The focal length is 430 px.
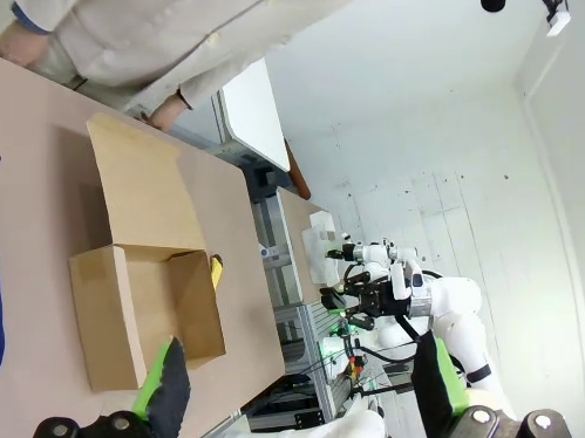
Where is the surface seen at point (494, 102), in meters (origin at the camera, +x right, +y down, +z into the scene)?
(1.657, -0.949, 3.128)

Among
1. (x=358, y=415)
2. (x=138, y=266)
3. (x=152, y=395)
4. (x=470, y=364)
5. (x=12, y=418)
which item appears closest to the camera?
(x=152, y=395)

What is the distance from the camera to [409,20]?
2.137 metres

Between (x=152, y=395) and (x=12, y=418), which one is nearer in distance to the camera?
(x=152, y=395)

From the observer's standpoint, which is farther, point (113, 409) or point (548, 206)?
point (548, 206)

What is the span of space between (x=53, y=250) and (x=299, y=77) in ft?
7.661

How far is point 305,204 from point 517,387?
2.390m

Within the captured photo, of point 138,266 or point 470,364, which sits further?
point 470,364

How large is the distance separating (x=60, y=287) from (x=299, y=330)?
1.821 m

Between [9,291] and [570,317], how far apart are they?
3.664 metres

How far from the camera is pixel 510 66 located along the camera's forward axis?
2764mm

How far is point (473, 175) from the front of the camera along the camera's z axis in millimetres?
3172

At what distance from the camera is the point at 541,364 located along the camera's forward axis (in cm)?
294.6

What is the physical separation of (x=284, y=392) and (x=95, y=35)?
233.5cm

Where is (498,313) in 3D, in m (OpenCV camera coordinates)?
(1.654, 0.750, 3.074)

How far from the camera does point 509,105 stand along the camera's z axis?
3.094 m

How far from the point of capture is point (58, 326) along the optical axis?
464 mm

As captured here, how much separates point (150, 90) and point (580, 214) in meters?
3.017

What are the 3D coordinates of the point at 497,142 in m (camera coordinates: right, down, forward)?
(1.657, -0.615, 3.121)

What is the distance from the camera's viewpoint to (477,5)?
2.020 meters

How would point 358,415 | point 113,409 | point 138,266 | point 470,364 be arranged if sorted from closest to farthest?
point 113,409 → point 138,266 → point 470,364 → point 358,415

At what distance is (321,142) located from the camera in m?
3.482

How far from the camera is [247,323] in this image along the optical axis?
0.982 meters
